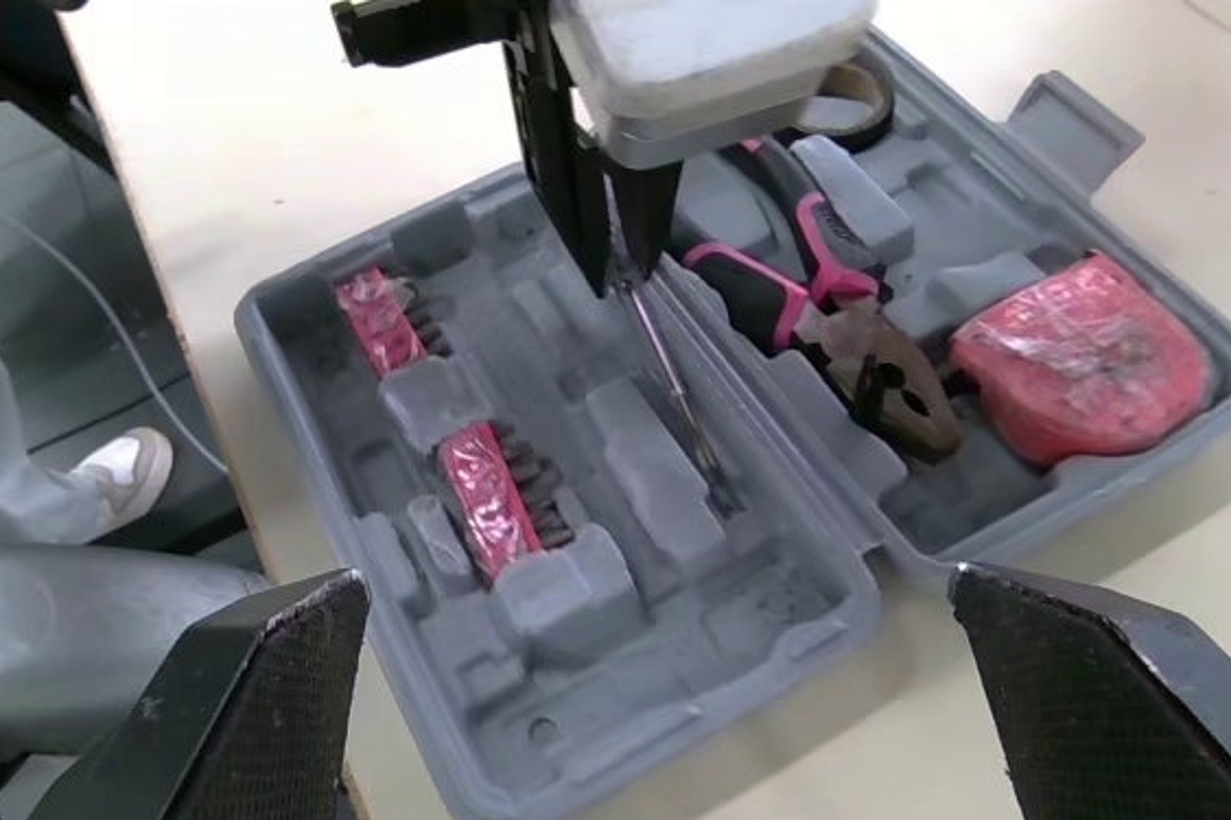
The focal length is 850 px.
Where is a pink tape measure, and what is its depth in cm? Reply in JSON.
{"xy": [1079, 361], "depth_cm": 22.9}
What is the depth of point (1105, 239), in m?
0.252
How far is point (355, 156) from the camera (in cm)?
33.6
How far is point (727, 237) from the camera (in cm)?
28.1
